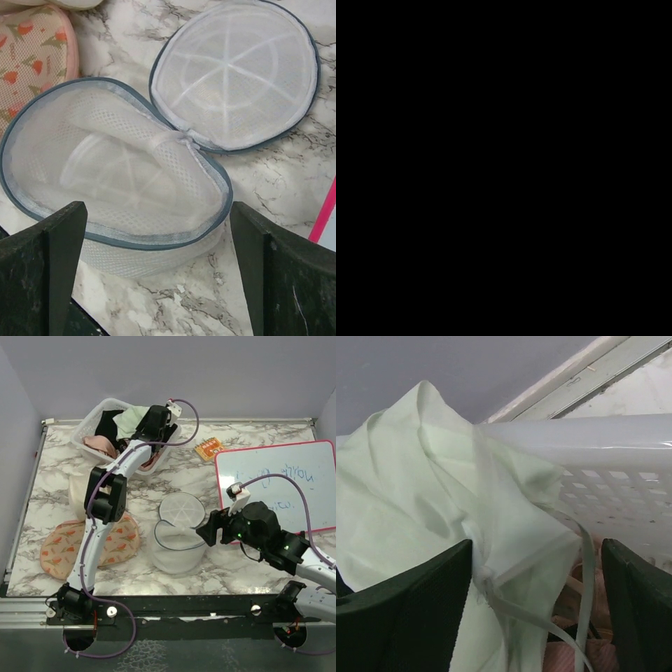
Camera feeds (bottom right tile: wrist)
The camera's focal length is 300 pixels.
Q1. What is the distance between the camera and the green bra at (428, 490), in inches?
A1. about 5.8 inches

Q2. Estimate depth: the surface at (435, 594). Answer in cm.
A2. about 10.2 centimeters

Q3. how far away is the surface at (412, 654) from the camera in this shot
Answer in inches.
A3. about 3.4 inches

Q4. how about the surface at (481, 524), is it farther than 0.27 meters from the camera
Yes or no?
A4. no

